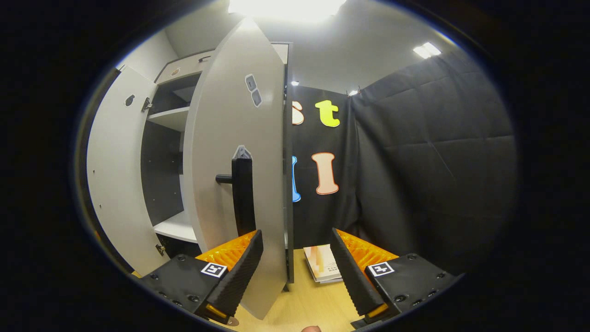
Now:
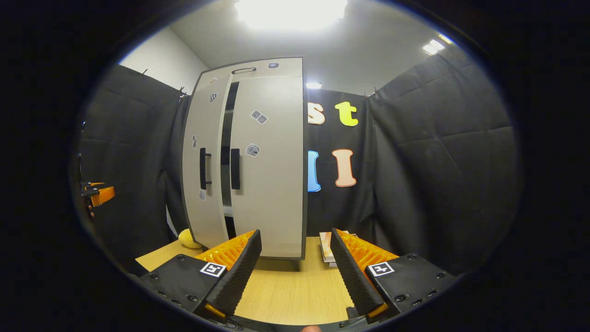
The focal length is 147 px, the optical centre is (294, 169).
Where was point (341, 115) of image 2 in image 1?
[322, 115]
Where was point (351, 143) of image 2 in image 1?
[332, 146]
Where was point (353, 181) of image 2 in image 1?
[335, 188]
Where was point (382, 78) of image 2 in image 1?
[367, 77]
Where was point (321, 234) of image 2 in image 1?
[306, 249]
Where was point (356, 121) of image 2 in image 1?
[337, 121]
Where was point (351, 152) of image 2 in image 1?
[332, 156]
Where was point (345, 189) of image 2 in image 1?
[326, 197]
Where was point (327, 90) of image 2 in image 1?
[307, 87]
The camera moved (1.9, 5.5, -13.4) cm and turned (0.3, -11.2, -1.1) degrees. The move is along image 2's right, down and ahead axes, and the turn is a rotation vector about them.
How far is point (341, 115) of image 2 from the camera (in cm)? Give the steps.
Same point in image 1: (322, 115)
Lens distortion: too large to triangulate
Depth by eye: about 109.4 cm
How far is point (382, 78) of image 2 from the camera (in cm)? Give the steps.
Same point in image 1: (367, 77)
Lens distortion: too large to triangulate
Depth by eye: about 99.5 cm
